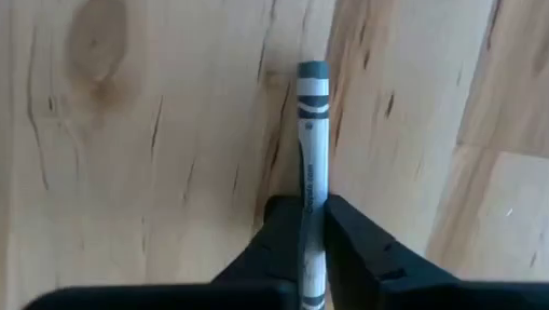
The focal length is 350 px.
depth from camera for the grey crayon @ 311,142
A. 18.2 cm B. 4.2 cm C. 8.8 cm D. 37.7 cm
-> C
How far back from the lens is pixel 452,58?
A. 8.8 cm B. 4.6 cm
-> A
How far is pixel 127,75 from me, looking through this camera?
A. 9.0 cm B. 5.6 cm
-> A
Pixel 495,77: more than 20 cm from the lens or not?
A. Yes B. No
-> B
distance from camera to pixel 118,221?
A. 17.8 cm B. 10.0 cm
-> B
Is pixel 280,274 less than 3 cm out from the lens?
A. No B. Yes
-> A
